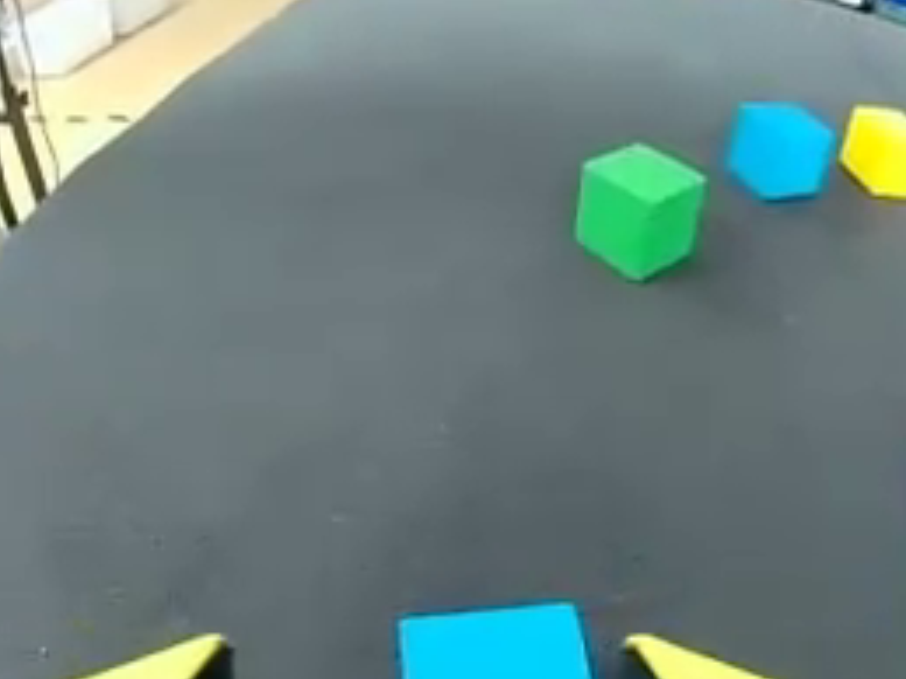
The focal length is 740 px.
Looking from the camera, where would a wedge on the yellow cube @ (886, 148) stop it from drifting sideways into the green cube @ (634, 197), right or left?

left

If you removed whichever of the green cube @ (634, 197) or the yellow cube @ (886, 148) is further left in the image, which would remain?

the yellow cube

